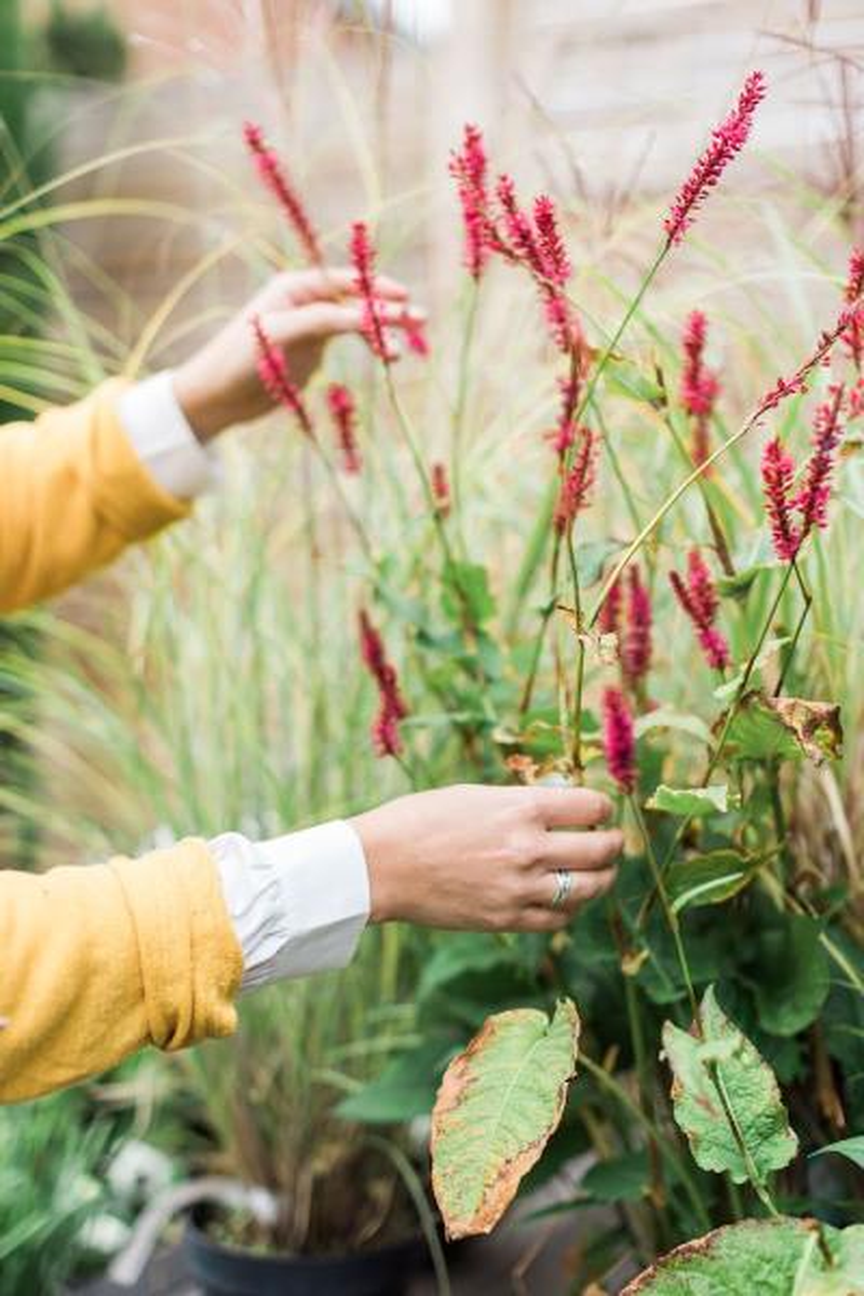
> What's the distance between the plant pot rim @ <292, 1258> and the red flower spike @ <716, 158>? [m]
0.88 m
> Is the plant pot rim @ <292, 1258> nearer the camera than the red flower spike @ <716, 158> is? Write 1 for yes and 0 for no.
0
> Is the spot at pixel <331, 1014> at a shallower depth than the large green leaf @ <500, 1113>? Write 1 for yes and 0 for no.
0
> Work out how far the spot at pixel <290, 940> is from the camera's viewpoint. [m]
1.14 m
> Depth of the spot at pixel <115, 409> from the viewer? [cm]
156 cm
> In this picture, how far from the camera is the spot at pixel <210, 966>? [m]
1.12 m
